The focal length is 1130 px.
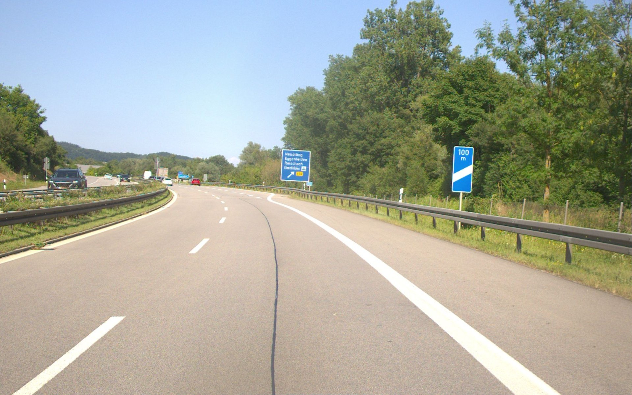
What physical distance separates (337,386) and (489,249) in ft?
56.1

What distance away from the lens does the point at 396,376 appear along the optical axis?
8742 mm

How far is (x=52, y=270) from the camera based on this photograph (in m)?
19.1

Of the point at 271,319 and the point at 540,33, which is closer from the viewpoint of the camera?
the point at 271,319

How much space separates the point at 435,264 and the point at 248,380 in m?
11.9

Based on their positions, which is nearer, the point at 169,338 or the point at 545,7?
the point at 169,338

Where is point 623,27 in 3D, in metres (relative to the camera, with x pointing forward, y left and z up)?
(45.32, -12.45, 6.61)

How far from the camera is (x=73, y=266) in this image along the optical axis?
65.4ft

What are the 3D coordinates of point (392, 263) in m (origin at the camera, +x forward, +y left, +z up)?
(20.48, -1.43, -1.27)

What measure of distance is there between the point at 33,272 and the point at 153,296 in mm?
4501

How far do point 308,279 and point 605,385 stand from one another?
9112 mm

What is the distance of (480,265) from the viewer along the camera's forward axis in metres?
20.2

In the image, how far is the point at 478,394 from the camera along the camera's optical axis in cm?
797

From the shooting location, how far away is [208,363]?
9481 mm

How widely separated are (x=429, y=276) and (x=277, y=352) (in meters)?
8.13

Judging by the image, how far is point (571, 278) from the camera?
17363 millimetres

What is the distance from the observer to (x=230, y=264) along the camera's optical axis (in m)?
20.0

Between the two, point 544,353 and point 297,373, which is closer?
point 297,373

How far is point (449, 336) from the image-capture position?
1101 centimetres

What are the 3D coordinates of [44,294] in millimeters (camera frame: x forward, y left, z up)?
(15004, 3583, -1327)

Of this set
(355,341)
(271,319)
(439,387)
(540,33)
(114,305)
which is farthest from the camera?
(540,33)

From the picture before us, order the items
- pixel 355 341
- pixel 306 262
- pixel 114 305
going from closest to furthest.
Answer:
pixel 355 341, pixel 114 305, pixel 306 262

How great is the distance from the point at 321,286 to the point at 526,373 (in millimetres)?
7572
